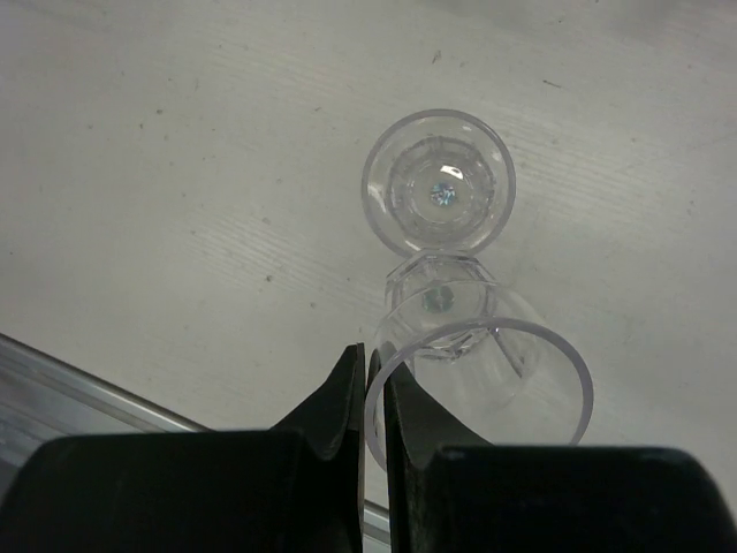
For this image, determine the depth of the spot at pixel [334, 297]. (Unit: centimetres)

27.7 centimeters

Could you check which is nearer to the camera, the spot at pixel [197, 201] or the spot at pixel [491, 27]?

the spot at pixel [491, 27]

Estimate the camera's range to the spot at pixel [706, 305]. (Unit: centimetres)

24.3 centimeters

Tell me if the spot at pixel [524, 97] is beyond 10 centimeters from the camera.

yes

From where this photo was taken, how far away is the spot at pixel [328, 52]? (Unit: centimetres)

25.2 centimeters

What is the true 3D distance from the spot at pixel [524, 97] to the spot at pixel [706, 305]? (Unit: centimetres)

15.0 centimeters

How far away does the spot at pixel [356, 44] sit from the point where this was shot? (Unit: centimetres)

24.9 centimeters

